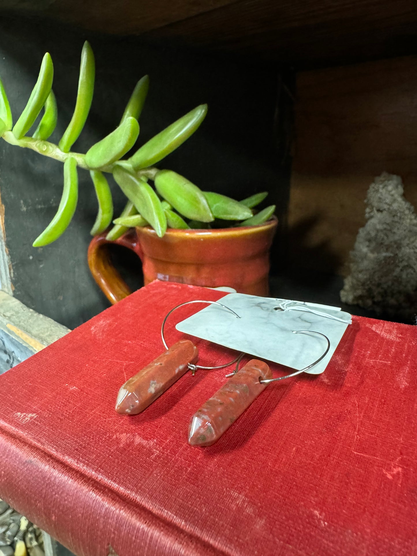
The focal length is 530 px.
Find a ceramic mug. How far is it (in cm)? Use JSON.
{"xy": [189, 258], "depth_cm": 31.3}
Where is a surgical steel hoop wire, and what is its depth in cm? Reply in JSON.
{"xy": [292, 373], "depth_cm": 20.0}
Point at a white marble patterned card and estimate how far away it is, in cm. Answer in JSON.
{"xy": [271, 328], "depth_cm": 23.0}
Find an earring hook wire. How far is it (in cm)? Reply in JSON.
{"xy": [190, 365], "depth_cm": 21.0}
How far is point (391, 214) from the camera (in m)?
0.373
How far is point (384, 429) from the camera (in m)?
0.179
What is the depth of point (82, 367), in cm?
21.7
